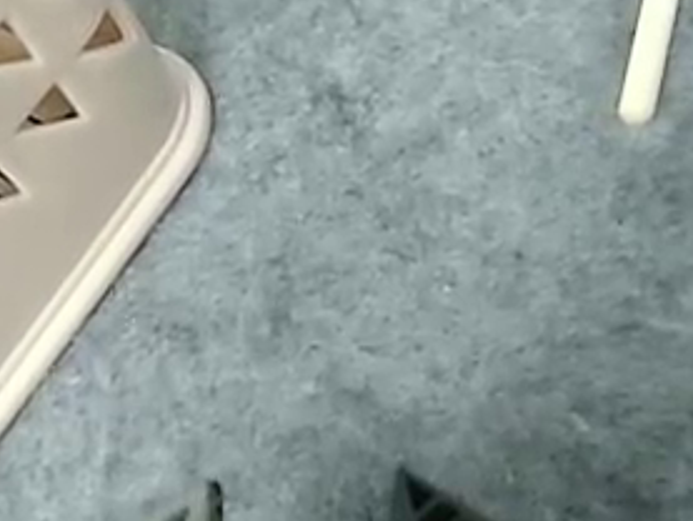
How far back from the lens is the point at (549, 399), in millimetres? 160
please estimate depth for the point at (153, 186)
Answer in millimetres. 186
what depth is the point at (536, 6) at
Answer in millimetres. 189
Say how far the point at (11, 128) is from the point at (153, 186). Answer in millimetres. 32
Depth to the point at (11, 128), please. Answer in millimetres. 159
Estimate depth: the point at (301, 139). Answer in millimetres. 189
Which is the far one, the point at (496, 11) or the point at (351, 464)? point at (496, 11)
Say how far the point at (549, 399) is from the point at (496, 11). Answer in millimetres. 68
